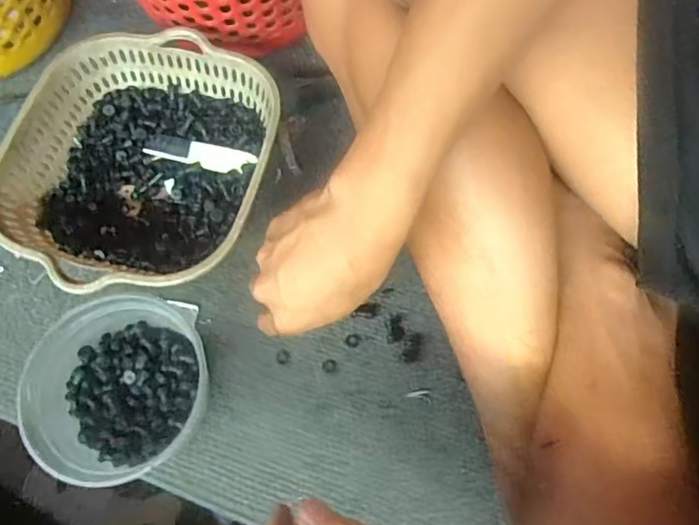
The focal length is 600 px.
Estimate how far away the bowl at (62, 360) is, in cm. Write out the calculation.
Edge pixels: (16, 391), (208, 391)
True size ≈ 13.1 cm
Apparent size = 208 - 16 = 192 px
Depth = focal length × true size / apparent size = 600 × 13.1 / 192 = 40.9 cm
